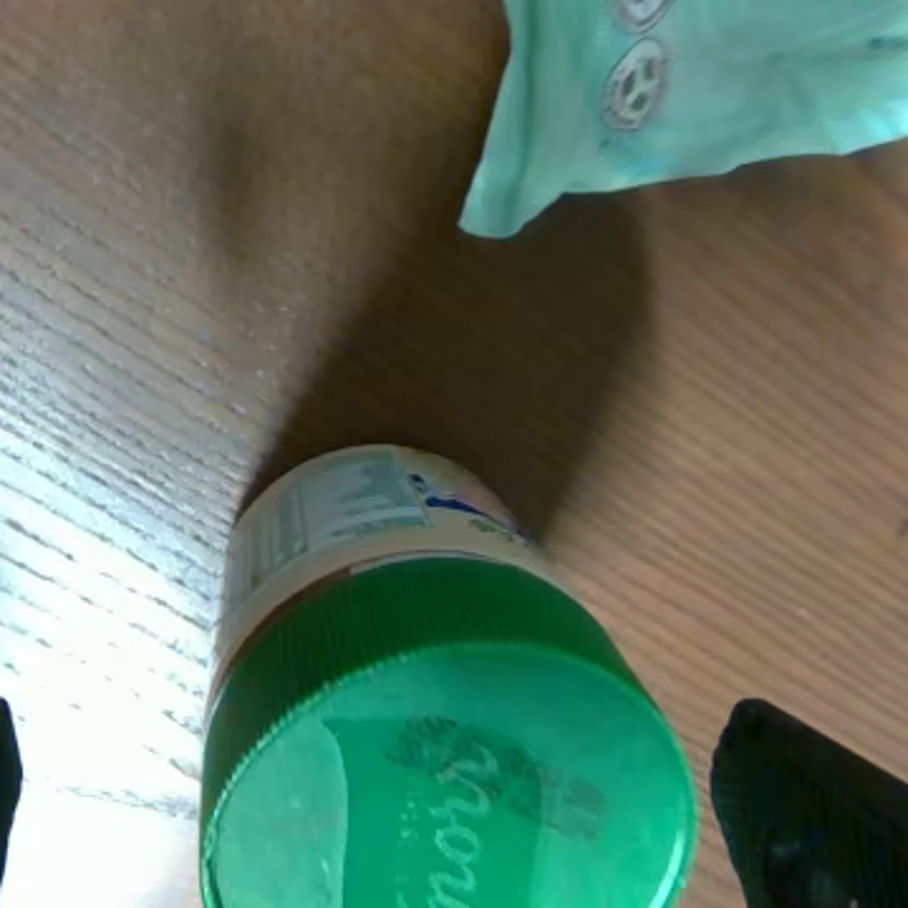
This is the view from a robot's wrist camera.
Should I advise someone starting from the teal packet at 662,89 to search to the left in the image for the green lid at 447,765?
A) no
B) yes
B)
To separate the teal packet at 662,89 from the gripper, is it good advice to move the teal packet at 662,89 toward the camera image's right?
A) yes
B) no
A)
